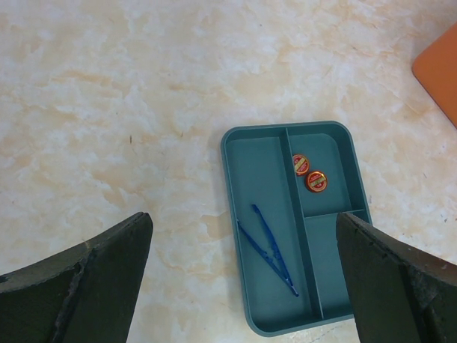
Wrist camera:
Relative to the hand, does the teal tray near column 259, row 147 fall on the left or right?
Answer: right
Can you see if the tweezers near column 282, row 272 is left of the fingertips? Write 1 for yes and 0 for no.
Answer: 0
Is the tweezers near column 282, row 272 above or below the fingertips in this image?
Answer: below
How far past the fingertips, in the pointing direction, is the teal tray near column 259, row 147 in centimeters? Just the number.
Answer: 19
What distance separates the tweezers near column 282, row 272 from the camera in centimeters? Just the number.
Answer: 35
